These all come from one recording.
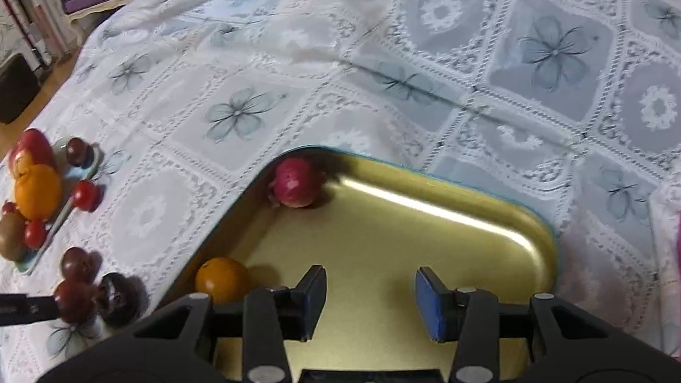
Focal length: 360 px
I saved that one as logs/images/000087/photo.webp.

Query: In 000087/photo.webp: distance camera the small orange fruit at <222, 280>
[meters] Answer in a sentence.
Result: The small orange fruit at <222, 280> is at a depth of 0.200 metres.
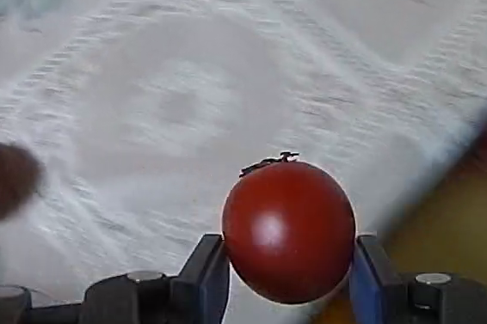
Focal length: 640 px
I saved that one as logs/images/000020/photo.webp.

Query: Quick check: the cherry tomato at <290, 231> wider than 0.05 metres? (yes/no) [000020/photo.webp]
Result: no
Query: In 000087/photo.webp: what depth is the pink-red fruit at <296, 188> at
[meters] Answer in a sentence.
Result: The z-distance from the camera to the pink-red fruit at <296, 188> is 0.242 metres.
